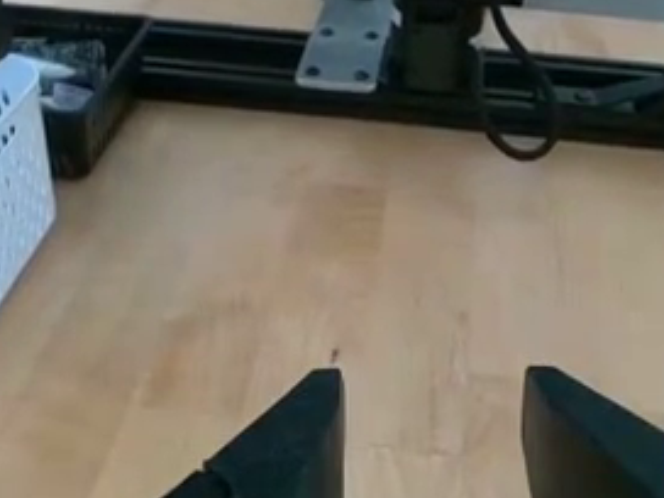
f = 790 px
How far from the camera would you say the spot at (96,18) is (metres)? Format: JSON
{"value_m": 0.495}

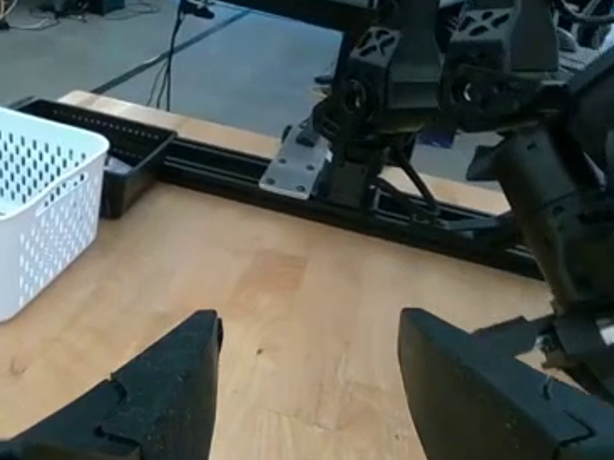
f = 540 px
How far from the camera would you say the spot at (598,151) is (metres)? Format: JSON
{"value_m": 0.326}

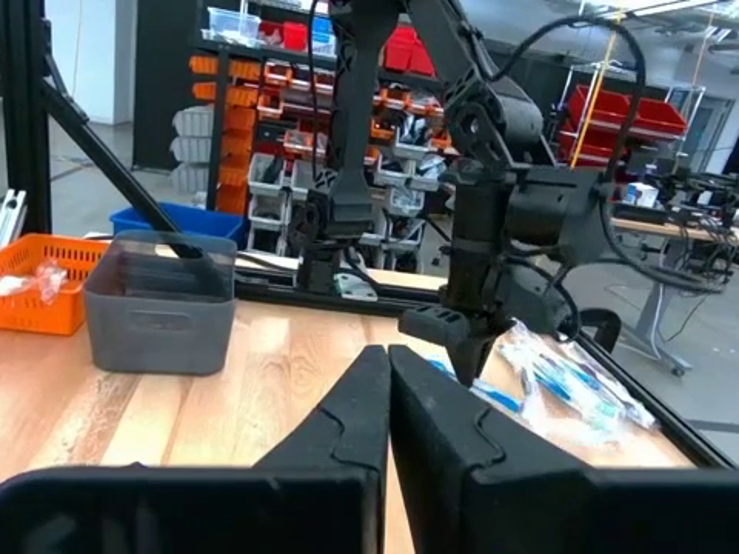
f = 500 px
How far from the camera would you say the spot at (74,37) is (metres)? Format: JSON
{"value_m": 4.364}

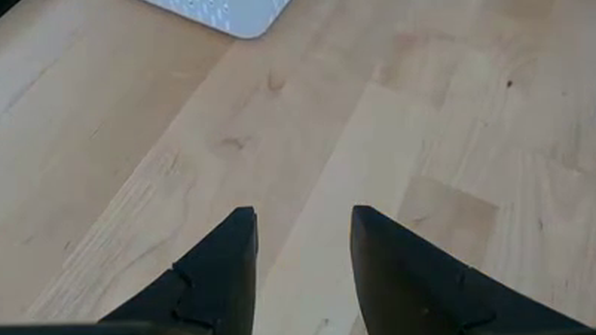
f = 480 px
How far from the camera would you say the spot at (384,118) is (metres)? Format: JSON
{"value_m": 0.295}

